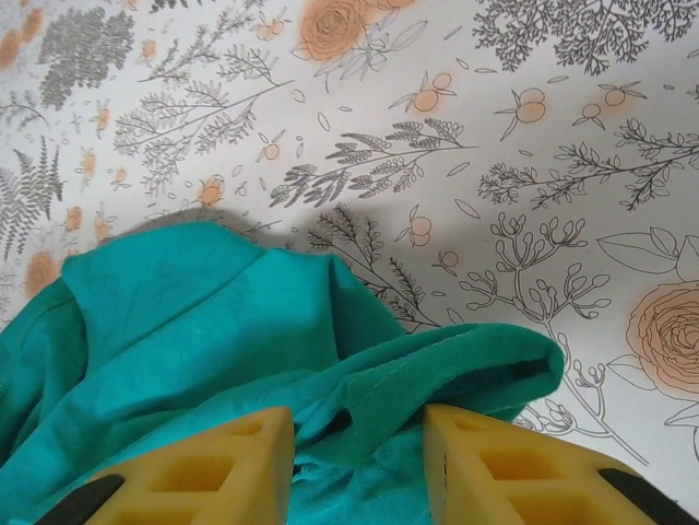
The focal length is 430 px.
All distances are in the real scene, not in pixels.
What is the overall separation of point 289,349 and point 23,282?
0.290 metres

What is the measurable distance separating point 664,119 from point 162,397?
0.765 ft

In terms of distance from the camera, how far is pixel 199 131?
0.878ft

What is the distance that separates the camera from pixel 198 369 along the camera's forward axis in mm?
189

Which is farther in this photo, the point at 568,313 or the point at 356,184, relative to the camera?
the point at 356,184

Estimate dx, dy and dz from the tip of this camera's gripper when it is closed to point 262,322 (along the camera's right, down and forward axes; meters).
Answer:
(-0.040, -0.010, 0.090)

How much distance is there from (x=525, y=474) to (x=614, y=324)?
10.7cm

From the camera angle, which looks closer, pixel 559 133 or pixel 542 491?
pixel 542 491

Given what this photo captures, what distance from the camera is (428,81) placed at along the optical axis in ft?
0.658

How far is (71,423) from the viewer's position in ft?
0.623

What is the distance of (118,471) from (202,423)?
0.091 metres

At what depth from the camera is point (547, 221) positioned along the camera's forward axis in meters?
0.170

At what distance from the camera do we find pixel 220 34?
27.0 centimetres

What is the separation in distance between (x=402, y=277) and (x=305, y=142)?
0.092 metres

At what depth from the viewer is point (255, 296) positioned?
187 mm

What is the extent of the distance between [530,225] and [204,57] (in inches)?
9.00

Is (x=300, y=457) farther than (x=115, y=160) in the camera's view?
No

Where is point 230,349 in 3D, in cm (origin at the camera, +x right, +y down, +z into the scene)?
(-5.3, 3.8, 18.7)

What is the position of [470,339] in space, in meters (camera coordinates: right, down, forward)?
(0.027, 0.018, 0.098)

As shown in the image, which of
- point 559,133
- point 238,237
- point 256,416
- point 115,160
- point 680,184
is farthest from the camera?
point 115,160

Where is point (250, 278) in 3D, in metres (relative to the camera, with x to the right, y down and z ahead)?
(-0.045, 0.007, 0.190)

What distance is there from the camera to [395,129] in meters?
0.205

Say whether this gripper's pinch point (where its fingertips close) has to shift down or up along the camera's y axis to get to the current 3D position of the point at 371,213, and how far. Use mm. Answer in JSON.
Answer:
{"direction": "up", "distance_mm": 59}

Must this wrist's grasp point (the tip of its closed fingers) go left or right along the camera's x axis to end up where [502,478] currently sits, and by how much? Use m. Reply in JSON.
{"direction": "right", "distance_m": 0.025}

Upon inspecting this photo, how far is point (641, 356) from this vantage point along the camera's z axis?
5.91 inches

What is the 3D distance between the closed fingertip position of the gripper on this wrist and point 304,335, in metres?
0.083

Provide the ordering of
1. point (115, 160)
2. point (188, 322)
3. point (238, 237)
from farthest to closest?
point (115, 160) → point (238, 237) → point (188, 322)
